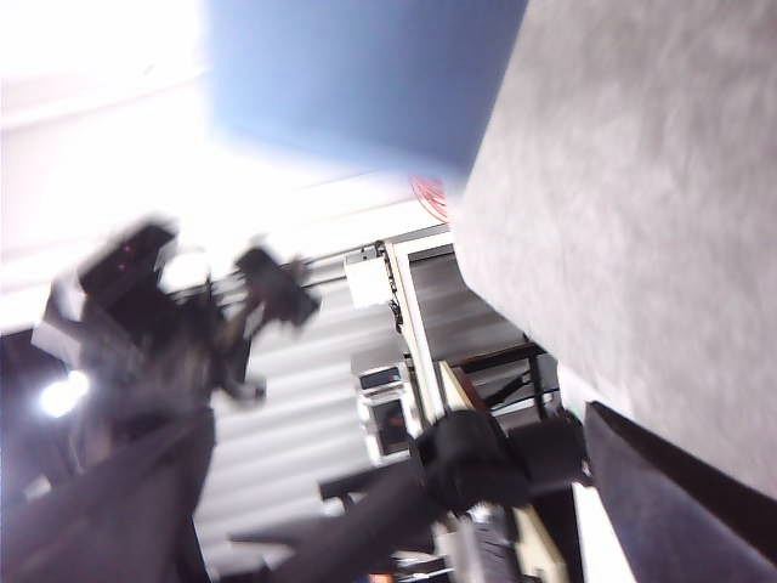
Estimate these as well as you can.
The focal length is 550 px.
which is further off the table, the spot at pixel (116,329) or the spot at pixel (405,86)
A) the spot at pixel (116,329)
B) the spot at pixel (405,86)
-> A) the spot at pixel (116,329)
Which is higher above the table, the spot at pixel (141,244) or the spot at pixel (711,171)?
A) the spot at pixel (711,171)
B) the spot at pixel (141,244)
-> B) the spot at pixel (141,244)
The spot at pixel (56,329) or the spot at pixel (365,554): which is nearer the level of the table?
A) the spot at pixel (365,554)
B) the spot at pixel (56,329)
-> A) the spot at pixel (365,554)
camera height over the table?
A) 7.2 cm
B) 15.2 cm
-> B) 15.2 cm
